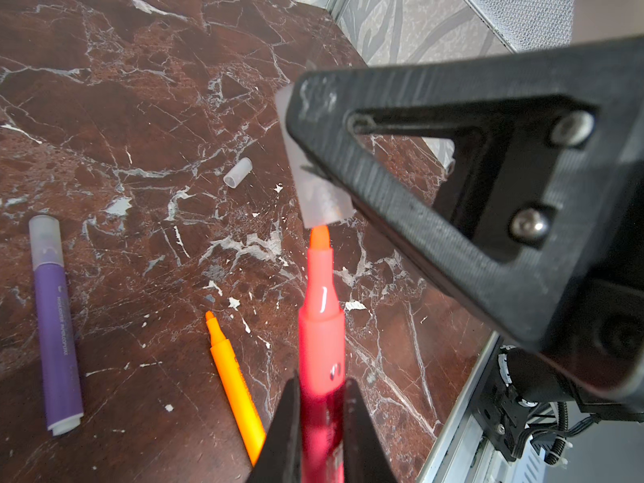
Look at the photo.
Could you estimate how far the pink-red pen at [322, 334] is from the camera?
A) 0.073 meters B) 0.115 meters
A
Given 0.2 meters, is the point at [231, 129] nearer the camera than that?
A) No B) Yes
A
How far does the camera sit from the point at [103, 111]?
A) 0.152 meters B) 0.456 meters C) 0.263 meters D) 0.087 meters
C
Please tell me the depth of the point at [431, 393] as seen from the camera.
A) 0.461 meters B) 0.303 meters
B
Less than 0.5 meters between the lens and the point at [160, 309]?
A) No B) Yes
B
